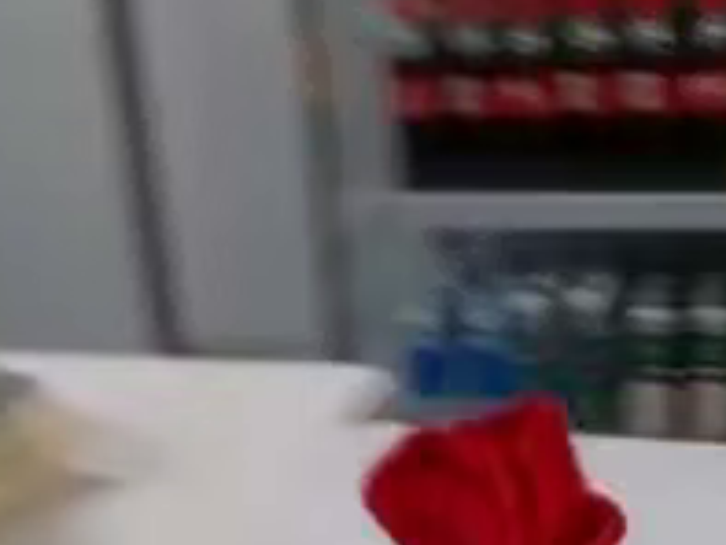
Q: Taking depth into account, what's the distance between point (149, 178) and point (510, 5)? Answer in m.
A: 1.068 metres.
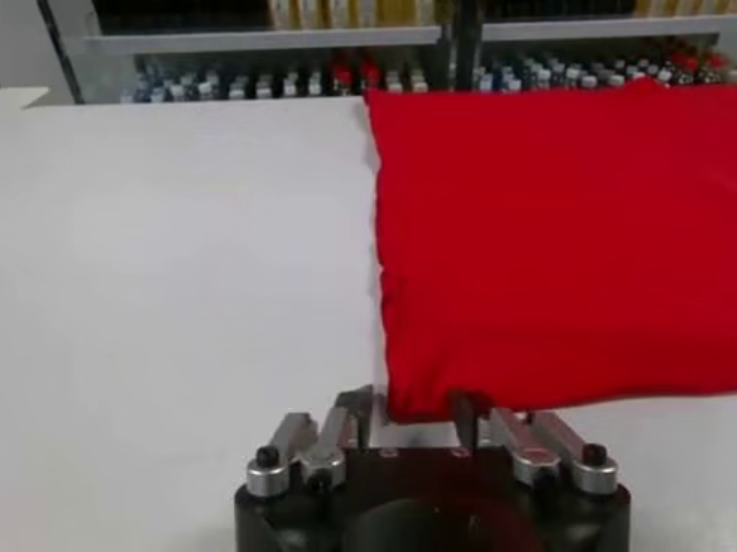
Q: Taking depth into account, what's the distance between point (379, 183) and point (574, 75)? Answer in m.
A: 1.193 metres.
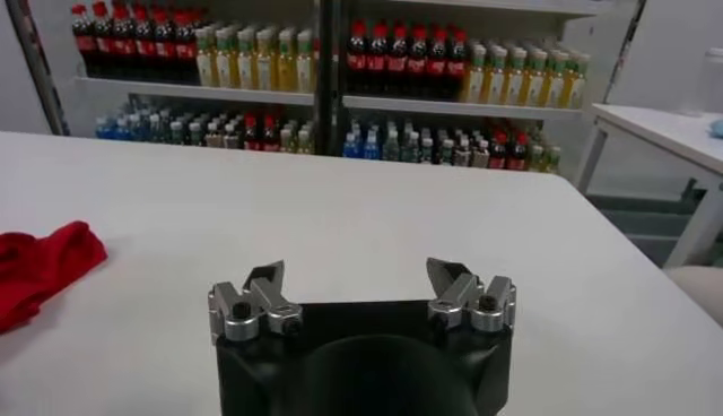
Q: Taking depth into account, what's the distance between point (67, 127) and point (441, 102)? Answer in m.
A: 1.379 metres.
